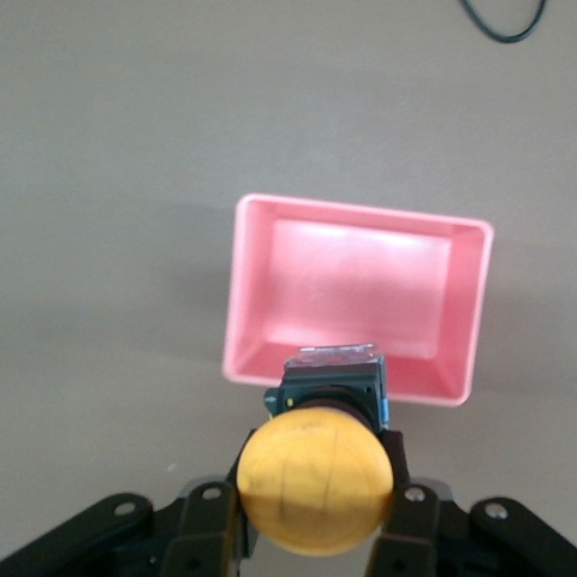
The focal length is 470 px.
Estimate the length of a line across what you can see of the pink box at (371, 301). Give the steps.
Physical size: about 14.3 cm
Endpoints: (231, 286), (479, 314)
Size in the image = sqrt((479 - 231)^2 + (314 - 286)^2) = 250 px
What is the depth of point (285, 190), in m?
0.33
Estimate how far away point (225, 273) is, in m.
0.33
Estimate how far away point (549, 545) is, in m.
0.10
